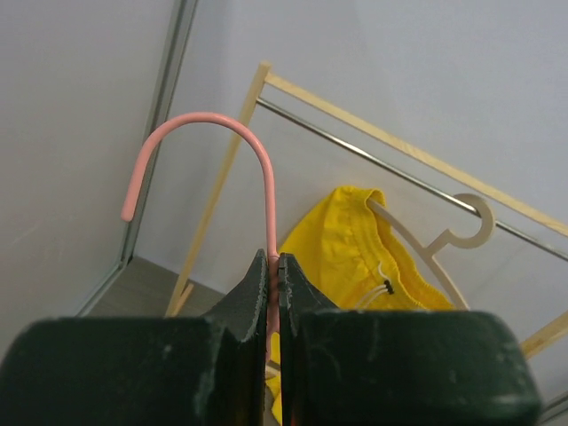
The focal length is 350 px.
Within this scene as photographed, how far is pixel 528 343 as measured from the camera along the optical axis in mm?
590

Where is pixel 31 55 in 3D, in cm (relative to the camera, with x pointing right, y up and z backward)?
(-25.2, 15.8, -34.3)

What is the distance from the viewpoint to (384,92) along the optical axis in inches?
23.71

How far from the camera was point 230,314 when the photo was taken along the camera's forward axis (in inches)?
3.21

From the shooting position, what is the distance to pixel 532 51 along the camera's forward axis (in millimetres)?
530

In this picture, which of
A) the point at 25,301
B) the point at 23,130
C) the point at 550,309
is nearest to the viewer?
the point at 23,130

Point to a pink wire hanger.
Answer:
(271,196)

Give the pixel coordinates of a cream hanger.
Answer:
[444,234]

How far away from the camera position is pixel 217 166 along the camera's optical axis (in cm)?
73.4

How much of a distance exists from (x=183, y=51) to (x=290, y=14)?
7.80 inches

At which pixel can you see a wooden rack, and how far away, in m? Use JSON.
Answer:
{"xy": [355, 122], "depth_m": 0.440}

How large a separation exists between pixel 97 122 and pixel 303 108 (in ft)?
1.103

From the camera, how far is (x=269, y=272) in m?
0.122

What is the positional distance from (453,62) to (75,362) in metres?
0.655

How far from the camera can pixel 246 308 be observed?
0.280 feet

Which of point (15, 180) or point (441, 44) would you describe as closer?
point (15, 180)

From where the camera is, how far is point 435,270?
53.0 centimetres

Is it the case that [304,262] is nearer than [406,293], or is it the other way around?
[406,293]

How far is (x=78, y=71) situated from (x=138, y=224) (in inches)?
18.71

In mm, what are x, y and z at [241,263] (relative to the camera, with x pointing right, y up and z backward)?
(-106, -119, -862)
